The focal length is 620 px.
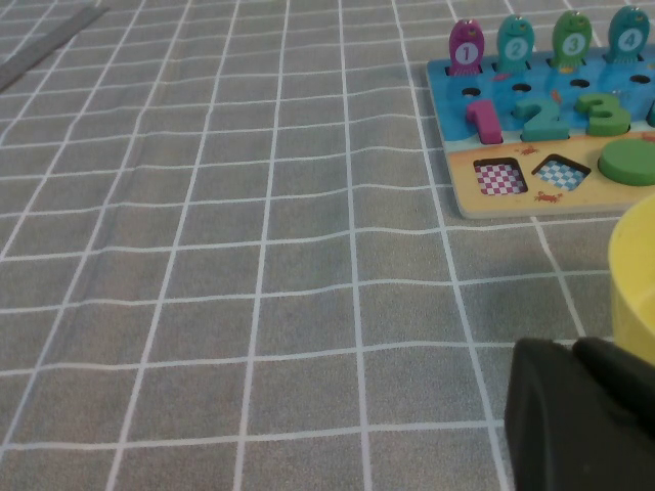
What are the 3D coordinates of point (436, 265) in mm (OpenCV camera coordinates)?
(52, 7, 302)

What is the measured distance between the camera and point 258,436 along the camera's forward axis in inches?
9.50

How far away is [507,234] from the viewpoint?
315 millimetres

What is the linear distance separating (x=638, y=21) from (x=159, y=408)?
0.379m

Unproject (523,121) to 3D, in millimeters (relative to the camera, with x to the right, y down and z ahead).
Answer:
(119, -80, 383)

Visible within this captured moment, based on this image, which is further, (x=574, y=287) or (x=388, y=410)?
(x=574, y=287)

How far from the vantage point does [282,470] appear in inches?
9.07

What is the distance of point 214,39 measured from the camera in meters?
0.530

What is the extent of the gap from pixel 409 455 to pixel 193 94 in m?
0.325

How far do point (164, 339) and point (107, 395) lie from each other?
0.113 feet

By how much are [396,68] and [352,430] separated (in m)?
0.304

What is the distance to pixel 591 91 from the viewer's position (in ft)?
1.322

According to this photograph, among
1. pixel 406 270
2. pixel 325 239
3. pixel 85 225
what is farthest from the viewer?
pixel 85 225

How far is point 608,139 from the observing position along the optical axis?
36.1cm

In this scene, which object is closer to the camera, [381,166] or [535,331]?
[535,331]

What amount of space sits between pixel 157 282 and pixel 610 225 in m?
0.229

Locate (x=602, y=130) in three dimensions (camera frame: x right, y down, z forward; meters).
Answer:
(0.157, -0.070, 0.362)

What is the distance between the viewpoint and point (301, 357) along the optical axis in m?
0.267

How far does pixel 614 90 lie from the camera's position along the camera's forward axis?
40.2cm

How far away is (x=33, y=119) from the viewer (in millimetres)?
454

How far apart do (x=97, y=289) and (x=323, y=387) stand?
131 millimetres

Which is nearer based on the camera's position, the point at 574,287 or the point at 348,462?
the point at 348,462

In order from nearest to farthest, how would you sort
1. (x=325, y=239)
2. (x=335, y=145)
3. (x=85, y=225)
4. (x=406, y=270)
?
1. (x=406, y=270)
2. (x=325, y=239)
3. (x=85, y=225)
4. (x=335, y=145)
